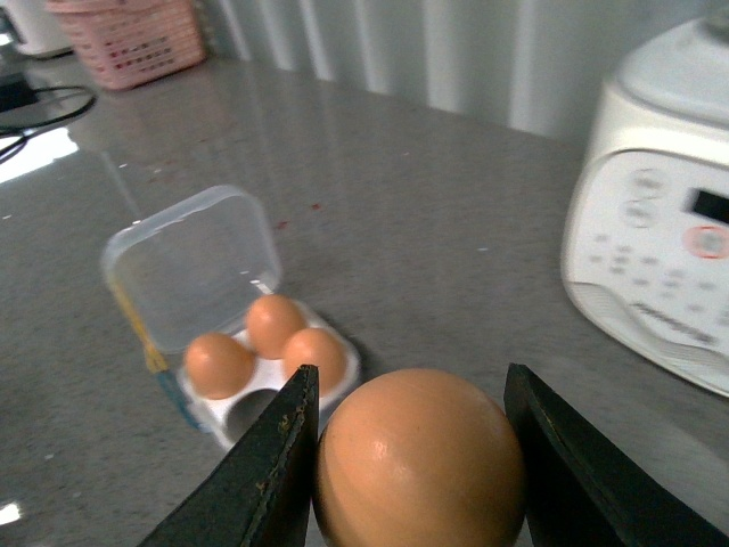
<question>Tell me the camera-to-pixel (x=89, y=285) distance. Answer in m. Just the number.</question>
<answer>0.467</answer>
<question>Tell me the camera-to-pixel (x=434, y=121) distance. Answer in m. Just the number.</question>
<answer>0.677</answer>
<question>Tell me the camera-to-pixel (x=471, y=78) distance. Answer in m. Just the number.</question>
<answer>0.632</answer>
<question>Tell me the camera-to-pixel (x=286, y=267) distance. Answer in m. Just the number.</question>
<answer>0.453</answer>
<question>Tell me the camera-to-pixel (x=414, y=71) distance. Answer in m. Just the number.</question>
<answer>0.702</answer>
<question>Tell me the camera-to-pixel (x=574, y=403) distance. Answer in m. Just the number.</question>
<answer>0.294</answer>
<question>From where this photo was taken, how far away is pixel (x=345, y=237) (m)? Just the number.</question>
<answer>0.476</answer>
